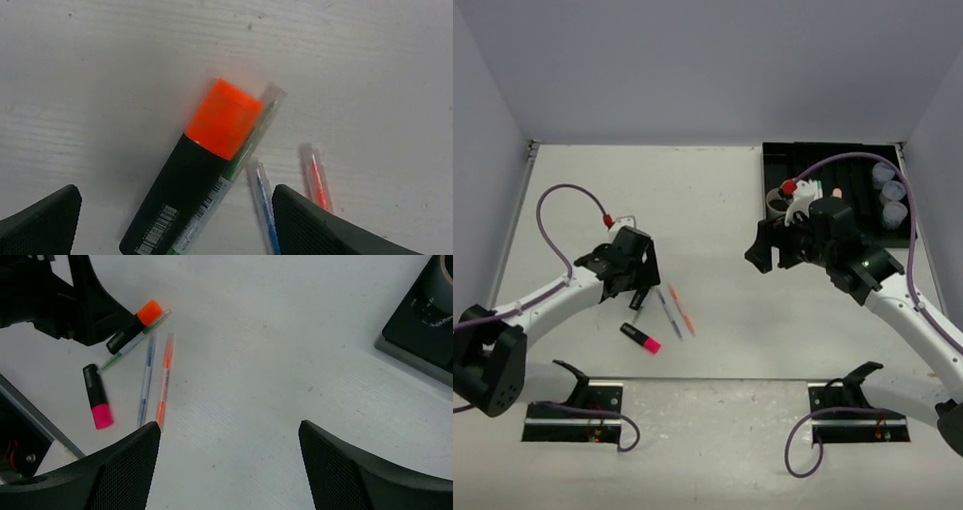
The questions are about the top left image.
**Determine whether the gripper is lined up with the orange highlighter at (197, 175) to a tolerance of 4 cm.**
Yep

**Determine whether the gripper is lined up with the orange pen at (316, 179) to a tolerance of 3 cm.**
Nope

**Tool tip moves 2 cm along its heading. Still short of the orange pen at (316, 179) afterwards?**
Yep

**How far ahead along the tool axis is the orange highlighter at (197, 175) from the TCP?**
2.8 cm

